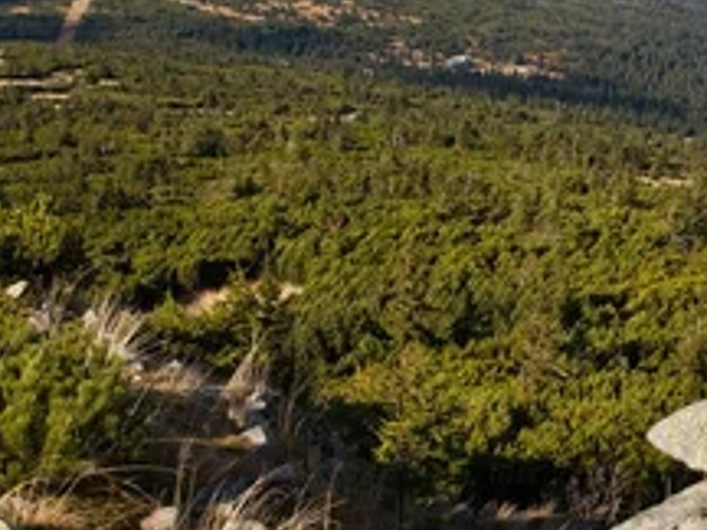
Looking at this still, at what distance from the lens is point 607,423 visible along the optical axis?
21.9 m

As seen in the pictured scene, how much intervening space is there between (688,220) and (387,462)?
131ft

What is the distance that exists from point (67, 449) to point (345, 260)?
4305 cm

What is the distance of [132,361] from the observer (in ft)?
31.7

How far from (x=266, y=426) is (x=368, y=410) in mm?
16230

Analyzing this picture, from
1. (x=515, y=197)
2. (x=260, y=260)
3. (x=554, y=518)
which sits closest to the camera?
(x=554, y=518)

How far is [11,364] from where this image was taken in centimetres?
699

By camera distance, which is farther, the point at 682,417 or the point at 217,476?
the point at 682,417

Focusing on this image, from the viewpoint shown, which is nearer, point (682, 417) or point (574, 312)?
point (682, 417)

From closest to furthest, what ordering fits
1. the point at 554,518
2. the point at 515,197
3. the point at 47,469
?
the point at 47,469 < the point at 554,518 < the point at 515,197

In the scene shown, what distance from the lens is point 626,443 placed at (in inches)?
798

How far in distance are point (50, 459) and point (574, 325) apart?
3230cm

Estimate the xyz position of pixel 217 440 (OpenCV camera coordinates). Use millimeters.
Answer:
(-1057, 1392, 8502)

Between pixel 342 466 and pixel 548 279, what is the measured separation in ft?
113

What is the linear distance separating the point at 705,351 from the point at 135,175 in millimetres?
51914

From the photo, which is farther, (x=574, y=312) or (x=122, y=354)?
(x=574, y=312)

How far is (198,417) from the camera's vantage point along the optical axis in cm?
912

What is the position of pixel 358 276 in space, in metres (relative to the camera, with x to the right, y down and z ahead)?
(0.37, 0.45, 46.08)

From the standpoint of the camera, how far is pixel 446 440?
21.5 meters

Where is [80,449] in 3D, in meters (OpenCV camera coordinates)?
(-1.64, 1.11, 6.55)

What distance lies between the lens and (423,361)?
106 ft

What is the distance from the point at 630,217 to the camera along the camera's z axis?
56577 millimetres

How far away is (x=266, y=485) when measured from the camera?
24.6 ft
